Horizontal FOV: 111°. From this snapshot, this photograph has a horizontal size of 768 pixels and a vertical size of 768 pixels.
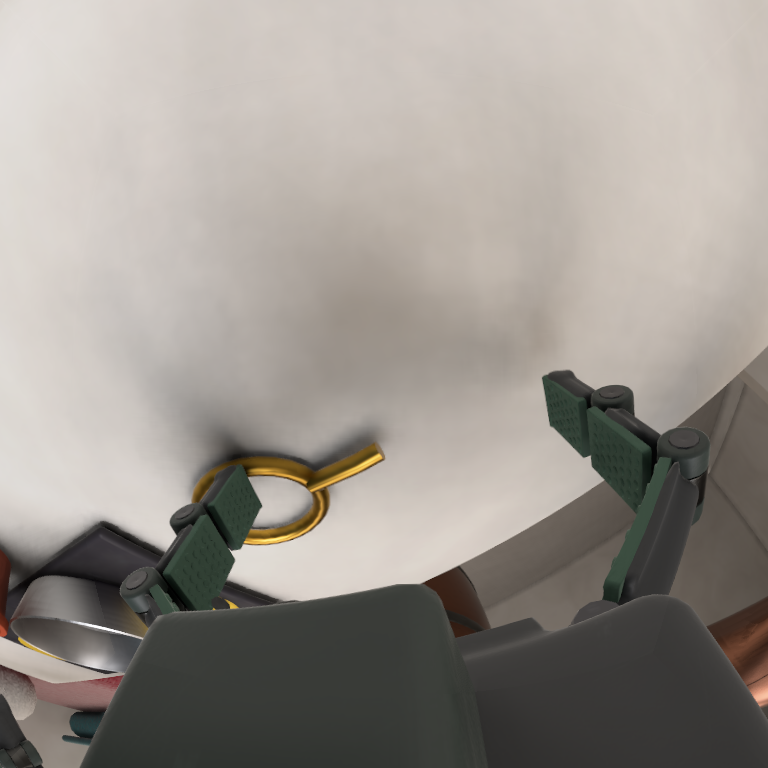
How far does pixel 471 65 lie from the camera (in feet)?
0.336

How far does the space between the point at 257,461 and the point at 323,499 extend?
0.148ft

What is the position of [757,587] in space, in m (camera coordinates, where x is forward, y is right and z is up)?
(1.895, 3.032, -1.652)

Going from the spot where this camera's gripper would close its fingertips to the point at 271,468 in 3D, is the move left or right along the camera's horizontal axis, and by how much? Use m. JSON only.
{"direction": "left", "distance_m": 0.058}

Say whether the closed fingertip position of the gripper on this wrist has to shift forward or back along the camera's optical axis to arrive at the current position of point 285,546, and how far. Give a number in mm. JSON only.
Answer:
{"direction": "forward", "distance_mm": 75}

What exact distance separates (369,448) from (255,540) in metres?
0.099

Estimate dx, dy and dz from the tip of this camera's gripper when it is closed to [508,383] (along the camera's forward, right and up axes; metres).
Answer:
(0.032, 0.061, 0.028)

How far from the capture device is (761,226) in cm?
18.1

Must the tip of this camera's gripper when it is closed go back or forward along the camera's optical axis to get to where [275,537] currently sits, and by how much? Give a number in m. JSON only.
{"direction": "forward", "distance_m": 0.051}

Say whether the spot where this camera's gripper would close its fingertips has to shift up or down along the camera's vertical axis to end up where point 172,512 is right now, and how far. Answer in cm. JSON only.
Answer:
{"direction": "down", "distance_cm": 4.6}

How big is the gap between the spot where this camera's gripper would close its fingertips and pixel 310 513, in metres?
0.081

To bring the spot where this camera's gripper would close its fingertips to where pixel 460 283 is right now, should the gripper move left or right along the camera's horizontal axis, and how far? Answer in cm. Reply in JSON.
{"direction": "right", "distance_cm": 2.7}

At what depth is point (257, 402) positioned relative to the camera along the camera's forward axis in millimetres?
167

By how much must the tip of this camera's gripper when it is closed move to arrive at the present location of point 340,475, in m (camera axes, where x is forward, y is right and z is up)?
(0.019, -0.025, -0.017)

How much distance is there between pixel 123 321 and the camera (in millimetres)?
127

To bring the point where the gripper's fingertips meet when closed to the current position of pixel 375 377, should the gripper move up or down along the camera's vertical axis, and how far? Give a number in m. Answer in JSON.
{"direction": "up", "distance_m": 0.030}

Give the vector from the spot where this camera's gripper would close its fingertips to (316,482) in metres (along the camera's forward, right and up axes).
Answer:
(0.022, -0.038, -0.022)

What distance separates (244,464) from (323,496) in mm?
48

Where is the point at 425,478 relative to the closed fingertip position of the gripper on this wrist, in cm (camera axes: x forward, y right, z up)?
(6.4, 2.1, -3.0)

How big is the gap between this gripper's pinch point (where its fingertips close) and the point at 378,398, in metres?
0.026
